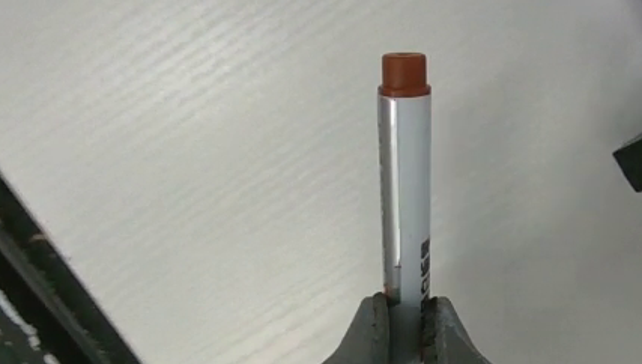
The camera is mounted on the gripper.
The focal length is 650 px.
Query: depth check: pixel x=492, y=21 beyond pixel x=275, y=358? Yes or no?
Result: No.
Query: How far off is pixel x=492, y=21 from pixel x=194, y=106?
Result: 8.9 centimetres.
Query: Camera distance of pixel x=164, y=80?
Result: 19.9 centimetres.
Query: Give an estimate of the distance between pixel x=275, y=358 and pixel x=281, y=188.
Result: 5.5 centimetres.
